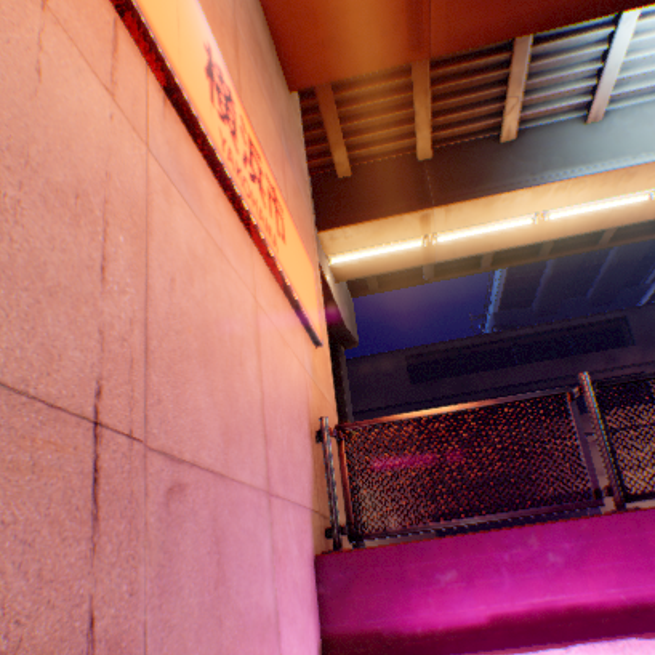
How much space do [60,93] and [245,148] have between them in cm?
237

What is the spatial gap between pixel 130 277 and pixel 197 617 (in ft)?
4.75

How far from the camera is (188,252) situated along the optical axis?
2.90 m

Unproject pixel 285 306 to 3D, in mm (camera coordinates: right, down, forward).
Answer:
(-385, -160, 5031)

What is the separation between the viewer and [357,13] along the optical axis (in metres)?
7.41

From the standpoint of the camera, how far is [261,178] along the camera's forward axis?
4679 mm

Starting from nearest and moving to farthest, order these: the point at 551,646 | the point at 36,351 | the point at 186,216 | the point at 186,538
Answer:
the point at 36,351, the point at 186,538, the point at 186,216, the point at 551,646

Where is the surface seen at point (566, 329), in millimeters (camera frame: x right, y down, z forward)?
(12246, 214, 25735)

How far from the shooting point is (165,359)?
2.34 metres

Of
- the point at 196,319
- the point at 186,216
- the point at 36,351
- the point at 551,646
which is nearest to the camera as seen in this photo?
the point at 36,351

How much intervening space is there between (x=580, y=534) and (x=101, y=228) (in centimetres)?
384

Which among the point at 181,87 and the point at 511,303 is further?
the point at 511,303

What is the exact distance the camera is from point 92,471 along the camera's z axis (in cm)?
165

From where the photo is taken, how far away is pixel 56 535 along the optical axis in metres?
1.43

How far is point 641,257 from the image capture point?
43132mm

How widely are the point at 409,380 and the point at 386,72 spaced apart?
18.0 meters

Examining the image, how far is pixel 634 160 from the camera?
1044 centimetres

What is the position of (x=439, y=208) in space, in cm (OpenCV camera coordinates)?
(237, -238, 1102)

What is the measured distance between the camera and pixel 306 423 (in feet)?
16.0

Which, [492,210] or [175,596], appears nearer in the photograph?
[175,596]

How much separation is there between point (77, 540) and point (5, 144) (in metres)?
1.19

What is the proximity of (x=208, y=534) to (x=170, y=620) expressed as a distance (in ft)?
1.65

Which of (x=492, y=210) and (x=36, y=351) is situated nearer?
(x=36, y=351)
